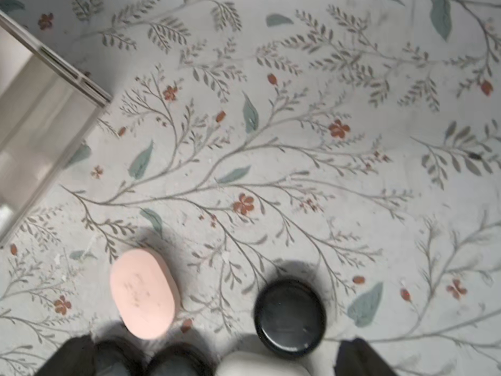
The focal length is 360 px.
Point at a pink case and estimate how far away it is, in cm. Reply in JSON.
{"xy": [143, 288], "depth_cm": 25.3}
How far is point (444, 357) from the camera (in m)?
0.240
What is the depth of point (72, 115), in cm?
27.8
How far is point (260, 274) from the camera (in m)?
0.269
